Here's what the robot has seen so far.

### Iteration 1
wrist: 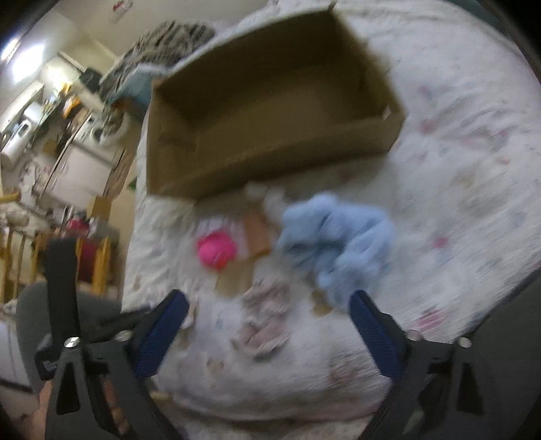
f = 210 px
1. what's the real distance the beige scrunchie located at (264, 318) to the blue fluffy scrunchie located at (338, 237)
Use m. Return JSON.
{"answer_m": 0.11}
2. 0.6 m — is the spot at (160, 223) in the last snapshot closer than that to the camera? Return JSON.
{"answer": true}
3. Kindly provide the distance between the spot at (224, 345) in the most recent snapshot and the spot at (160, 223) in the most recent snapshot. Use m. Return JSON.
{"answer_m": 0.22}

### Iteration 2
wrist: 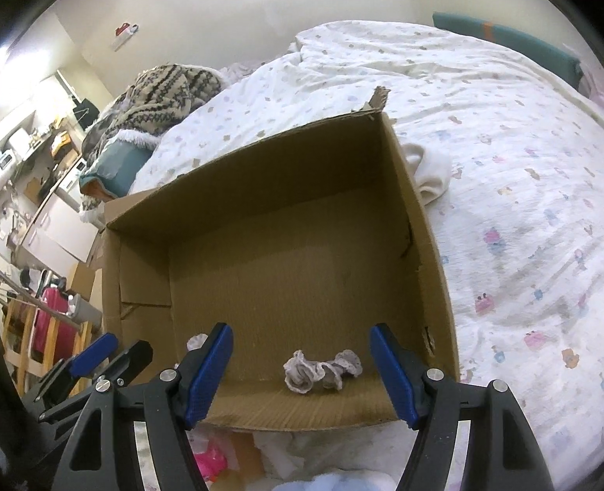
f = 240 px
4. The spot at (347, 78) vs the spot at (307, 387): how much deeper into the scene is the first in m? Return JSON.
{"answer_m": 0.41}
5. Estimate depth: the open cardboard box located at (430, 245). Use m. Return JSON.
{"answer_m": 0.11}
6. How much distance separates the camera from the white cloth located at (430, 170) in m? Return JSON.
{"answer_m": 0.21}

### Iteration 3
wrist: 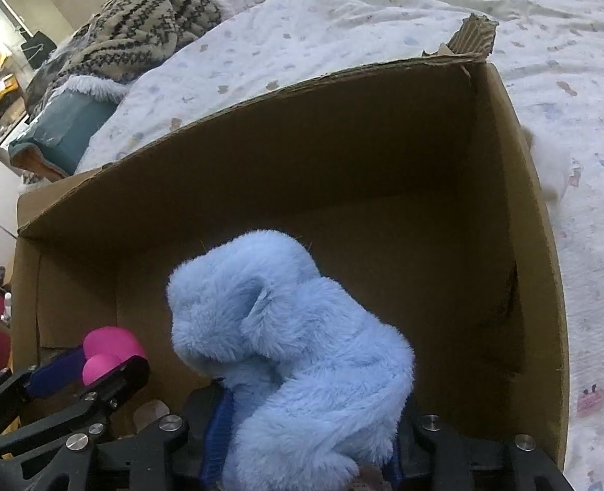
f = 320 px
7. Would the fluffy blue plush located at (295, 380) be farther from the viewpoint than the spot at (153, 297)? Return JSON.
{"answer": false}
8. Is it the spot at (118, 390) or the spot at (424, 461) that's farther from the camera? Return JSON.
{"answer": "spot at (118, 390)"}
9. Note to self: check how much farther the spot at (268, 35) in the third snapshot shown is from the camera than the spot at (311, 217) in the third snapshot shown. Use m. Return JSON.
{"answer_m": 0.44}
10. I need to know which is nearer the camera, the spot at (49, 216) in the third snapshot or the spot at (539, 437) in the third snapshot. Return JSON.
{"answer": "spot at (539, 437) in the third snapshot"}
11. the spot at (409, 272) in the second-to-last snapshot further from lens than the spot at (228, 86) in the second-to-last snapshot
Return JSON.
{"answer": false}
